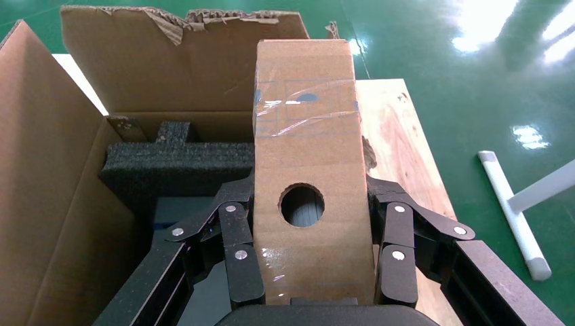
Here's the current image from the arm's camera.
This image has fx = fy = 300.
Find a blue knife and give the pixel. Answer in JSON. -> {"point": null}
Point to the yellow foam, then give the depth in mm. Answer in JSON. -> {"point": null, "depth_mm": null}
Give a pixel on an open carton, and its distance along the optical axis in mm. Answer in JSON. -> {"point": [60, 170], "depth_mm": 317}
Q: distance between the spot at pixel column 450, row 98 and the carton black foam at column 176, row 166? Measure in mm. Answer in JSON. -> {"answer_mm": 1747}
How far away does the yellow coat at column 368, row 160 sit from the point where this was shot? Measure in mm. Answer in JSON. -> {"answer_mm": null}
